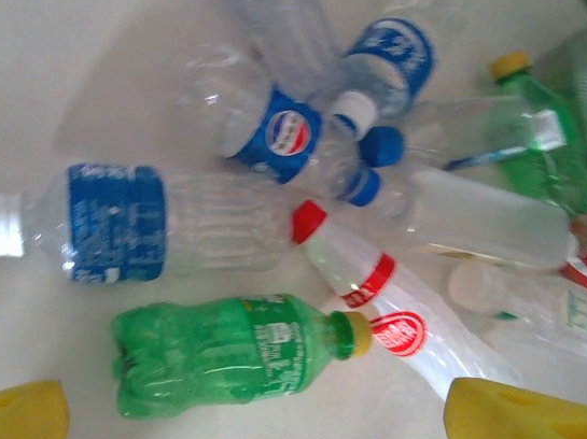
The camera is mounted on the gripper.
Query: Find the red-capped bottle. Give the pixel, then the depth in centimeters. Answer "null" if you can't see it.
Result: x=366, y=287, 28.1 cm
Query: Locate a blue label and estimate the distance from the camera (centimeters). Answer "null" if you can't see it.
Result: x=119, y=223, 20.2 cm
Query: Where in the image can you see a crushed green bottle? Answer "null" if you can't see it.
Result: x=226, y=357
Query: Find the Pepsi-labelled bottle and give the pixel. Answer "null" if you can't see it.
Result: x=269, y=126
